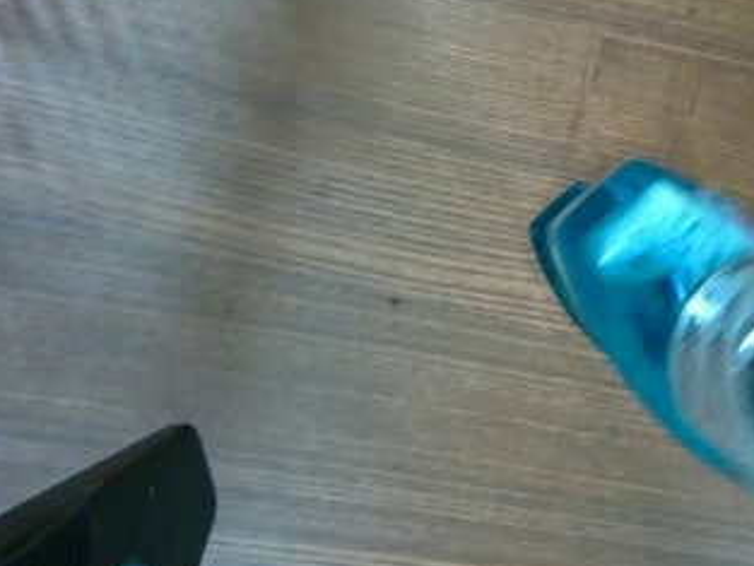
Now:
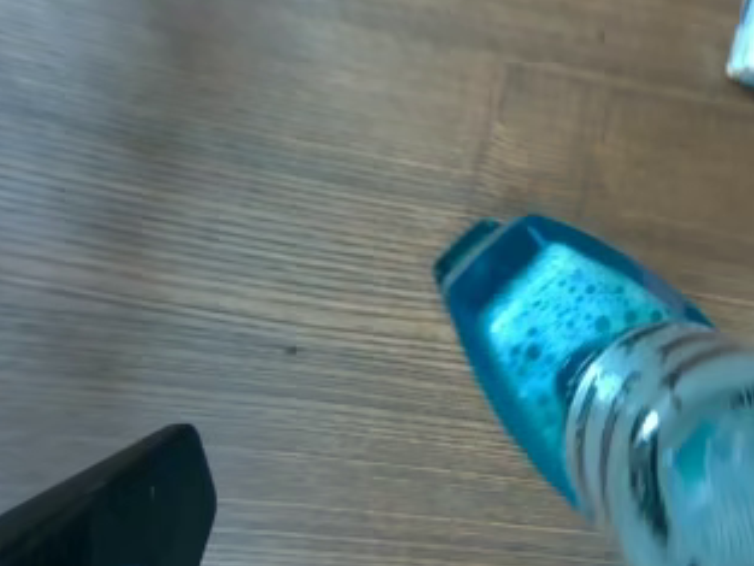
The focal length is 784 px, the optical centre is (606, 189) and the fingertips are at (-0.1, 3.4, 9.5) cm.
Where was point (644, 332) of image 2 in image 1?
[744, 263]
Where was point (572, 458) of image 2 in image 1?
[676, 374]
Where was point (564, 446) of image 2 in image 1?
[669, 367]
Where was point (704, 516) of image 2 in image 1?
out of view
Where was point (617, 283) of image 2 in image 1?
[719, 221]
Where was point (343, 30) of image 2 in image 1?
[449, 2]
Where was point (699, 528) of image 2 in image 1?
out of view
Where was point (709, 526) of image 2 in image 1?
out of view
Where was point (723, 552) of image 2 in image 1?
out of view
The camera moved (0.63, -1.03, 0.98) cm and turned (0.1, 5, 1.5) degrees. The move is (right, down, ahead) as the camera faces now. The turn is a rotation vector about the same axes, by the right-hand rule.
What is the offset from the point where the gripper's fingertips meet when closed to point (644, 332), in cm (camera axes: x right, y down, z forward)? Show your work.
Same point in image 1: (744, 263)
Lens distortion: small
Corrected for the turn = (744, 263) rotated by (-0.1, -5, -1.5) degrees = (676, 261)
Shift in y = 261 − 332 = -71 px
Pixels from centre = 261 − 189 = 72 px
Depth = (focal length × move down − pixels from centre × move ahead) / shift = (784 × (-1.03) − 72 × 0.98) / (-71) = (-807.52 − 70.56) / (-71) = -878.08 / (-71) = 12.4 cm
Right of the camera = (x − centre x) × depth / focal length = (644 − 606) × 12.4 / 784 = 0.6 cm
Down from the camera = (y − centre y) × depth / focal length = (332 − 189) × 12.4 / 784 = 2.3 cm
From the fingertips = (right, down, depth) − fingertips = (0.6, 2.3, 12.4) − (-0.1, 3.4, 9.5) = (0.7, -1.1, 2.9) cm
Between the fingers? no
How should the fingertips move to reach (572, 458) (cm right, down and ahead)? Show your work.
Same point in image 1: (676, 374)
Lens distortion: small
Corrected for the turn = (676, 374) rotated by (-0.1, -5, -1.5) degrees = (612, 374)
Shift in y = 374 − 458 = -84 px
Pixels from centre = 374 − 189 = 185 px
Depth = (focal length × move down − pixels from centre × move ahead) / shift = (784 × (-1.03) − 185 × 0.98) / (-84) = (-807.52 − 181.3) / (-84) = -988.82 / (-84) = 11.8 cm
Right of the camera = (x − centre x) × depth / focal length = (572 − 606) × 11.8 / 784 = -0.5 cm
Down from the camera = (y − centre y) × depth / focal length = (458 − 189) × 11.8 / 784 = 4.0 cm
From the fingertips = (right, down, depth) − fingertips = (-0.5, 4.0, 11.8) − (-0.1, 3.4, 9.5) = (-0.4, 0.6, 2.3) cm
Between the fingers? no
